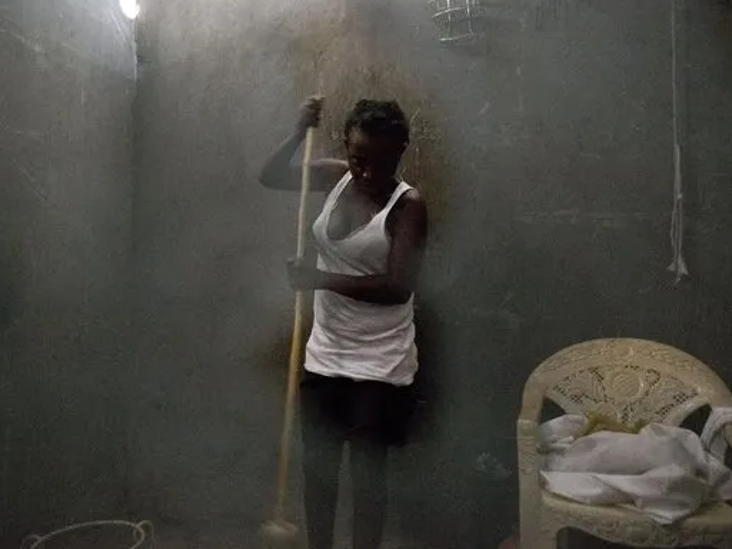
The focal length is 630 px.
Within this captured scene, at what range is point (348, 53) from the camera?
9.12 feet

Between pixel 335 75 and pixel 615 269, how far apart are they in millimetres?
1437

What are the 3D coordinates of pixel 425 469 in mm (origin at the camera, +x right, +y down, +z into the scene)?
(252, 834, 2742)

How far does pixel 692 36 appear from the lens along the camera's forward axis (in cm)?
247

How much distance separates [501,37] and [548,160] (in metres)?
0.55

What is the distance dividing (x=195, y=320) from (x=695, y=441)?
2.10 m

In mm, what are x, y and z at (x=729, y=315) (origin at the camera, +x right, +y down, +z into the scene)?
(1376, 153, 2467)

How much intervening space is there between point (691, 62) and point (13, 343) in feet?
9.10

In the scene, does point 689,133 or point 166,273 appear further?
point 166,273

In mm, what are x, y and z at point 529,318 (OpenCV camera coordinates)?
(672, 179, 2647)

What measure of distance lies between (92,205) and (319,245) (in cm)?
124

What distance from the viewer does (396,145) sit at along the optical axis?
2.12 m

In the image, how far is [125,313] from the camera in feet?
9.84

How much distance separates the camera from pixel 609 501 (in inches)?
78.9

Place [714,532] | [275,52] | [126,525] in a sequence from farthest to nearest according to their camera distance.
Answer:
[275,52]
[126,525]
[714,532]

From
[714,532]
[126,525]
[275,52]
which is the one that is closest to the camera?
[714,532]

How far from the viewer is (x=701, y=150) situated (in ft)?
8.12

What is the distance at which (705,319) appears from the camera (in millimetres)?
2488

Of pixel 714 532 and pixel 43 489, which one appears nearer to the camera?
pixel 714 532

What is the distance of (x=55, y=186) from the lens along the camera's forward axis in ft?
8.22

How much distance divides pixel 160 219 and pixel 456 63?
155cm

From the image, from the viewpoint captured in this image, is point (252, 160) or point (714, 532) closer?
point (714, 532)

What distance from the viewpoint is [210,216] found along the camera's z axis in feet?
9.72
